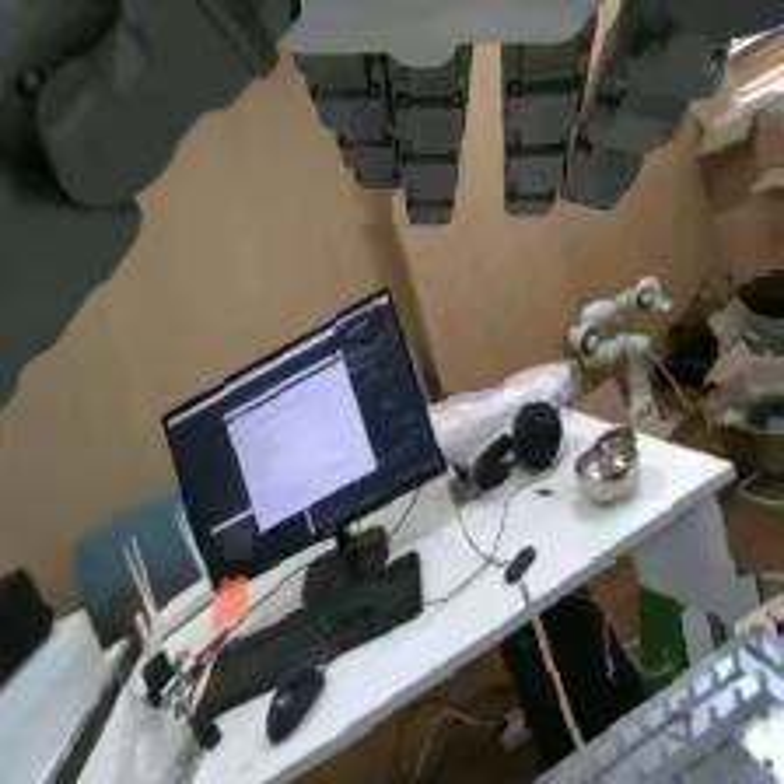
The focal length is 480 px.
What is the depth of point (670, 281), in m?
2.97
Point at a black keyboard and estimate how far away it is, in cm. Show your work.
Position in the image: (313, 635)
Edge pixels: (209, 688), (418, 583)
Size in pixels = √((418 − 209)² + (688 − 583)²) = 234 px
Real size ≈ 42.8 cm
Distance from the camera = focal length × real size ÷ size in pixels = 480 × 42.8 ÷ 234 = 87.8 cm
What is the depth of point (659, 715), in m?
0.42
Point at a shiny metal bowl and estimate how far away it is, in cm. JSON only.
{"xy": [607, 470], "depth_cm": 84.1}
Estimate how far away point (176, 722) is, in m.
0.78
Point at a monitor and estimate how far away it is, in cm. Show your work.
Position in the image: (323, 432)
Edge pixels: (187, 504), (419, 388)
Size in pixels = √((419 − 187)² + (504 − 388)²) = 259 px
Real size ≈ 54.2 cm
Distance from the camera = focal length × real size ÷ size in pixels = 480 × 54.2 ÷ 259 = 100.4 cm
